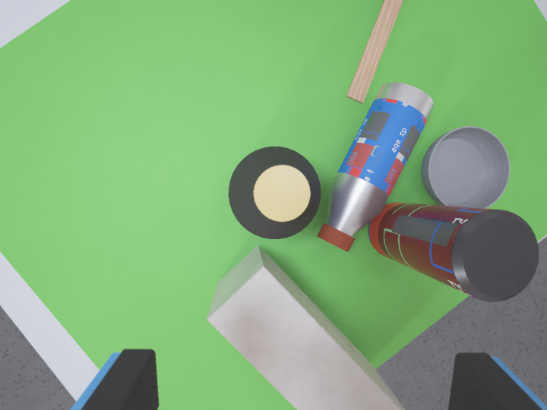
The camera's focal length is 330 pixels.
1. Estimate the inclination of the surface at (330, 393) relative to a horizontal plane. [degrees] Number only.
0
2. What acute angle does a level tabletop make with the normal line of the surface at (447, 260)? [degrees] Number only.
0
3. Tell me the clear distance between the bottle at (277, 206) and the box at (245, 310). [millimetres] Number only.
18
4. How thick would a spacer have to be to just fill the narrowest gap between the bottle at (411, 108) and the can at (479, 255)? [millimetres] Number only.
5
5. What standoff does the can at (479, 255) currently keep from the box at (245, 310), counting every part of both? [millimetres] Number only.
77
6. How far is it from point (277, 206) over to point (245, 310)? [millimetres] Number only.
83
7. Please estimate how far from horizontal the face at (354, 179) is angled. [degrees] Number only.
36
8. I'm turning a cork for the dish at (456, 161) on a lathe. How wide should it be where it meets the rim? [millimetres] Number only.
74
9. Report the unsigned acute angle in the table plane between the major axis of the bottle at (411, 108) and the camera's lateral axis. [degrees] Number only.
63
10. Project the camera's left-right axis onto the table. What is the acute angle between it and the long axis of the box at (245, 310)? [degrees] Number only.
47
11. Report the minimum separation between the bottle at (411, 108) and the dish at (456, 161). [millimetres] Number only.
18
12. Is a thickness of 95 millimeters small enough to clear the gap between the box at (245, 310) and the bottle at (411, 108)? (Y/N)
N
